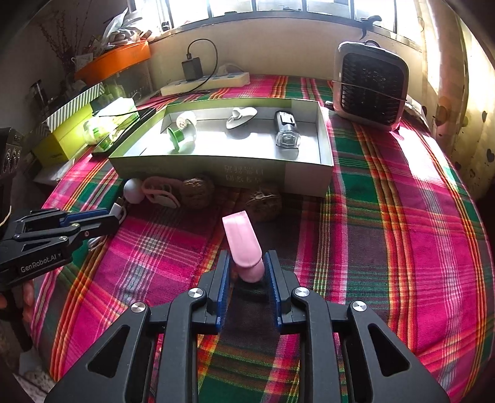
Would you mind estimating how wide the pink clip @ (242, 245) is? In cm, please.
1.8 centimeters, roughly.
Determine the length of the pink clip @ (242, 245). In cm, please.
It's about 4.8 centimeters long.
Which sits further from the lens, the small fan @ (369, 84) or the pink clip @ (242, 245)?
The small fan sits farther back.
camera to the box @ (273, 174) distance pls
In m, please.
Maybe 0.150 meters.
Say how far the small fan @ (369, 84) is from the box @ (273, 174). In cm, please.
Just about 21.4 centimeters.
